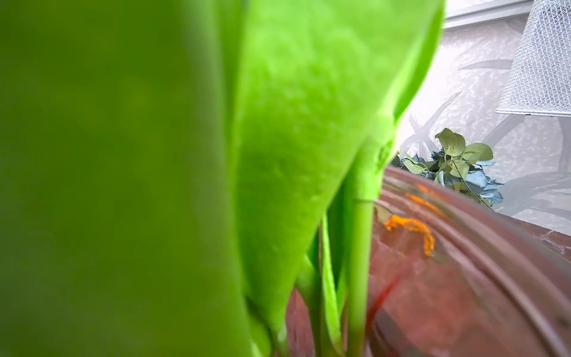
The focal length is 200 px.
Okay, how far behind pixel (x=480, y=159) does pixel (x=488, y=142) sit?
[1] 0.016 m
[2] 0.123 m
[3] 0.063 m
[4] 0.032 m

3

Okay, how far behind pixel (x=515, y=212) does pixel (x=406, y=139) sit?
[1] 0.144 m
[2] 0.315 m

1

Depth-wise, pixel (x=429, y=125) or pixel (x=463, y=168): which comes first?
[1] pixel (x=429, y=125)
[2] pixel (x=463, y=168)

2

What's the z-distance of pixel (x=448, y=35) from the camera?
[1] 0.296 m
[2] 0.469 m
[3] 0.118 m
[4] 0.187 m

2

